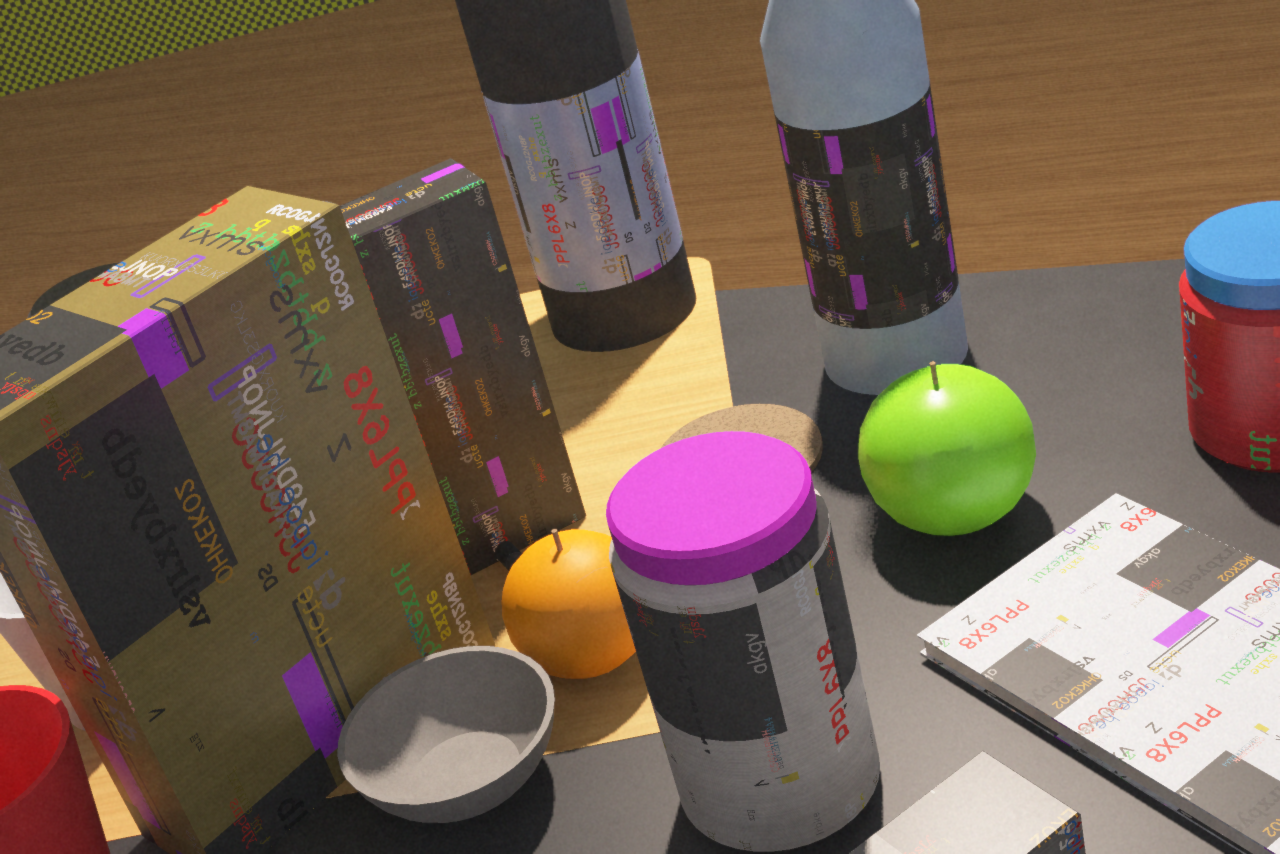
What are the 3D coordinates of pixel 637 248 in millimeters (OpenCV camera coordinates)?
(-1, -99, 966)

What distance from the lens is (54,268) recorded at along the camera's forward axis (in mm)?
3167

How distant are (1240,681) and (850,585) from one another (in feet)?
0.59

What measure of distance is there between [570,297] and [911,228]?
8.66 inches

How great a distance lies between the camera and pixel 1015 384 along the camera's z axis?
876mm

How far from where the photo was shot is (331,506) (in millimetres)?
703

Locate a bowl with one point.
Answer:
(449, 734)

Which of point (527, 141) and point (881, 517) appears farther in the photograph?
point (527, 141)

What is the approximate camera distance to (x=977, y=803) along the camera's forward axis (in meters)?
0.60

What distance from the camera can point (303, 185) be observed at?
3228 millimetres

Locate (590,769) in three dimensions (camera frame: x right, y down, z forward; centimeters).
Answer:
(-2.0, 14.0, 71.5)

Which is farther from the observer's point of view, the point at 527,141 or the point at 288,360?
the point at 527,141

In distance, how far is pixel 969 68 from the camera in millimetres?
2988

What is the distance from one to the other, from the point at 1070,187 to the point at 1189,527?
6.222 ft

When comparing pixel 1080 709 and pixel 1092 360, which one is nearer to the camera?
pixel 1080 709

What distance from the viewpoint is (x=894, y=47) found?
0.80 m

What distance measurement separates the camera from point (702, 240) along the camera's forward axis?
2678 mm

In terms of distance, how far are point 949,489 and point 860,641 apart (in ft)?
0.25
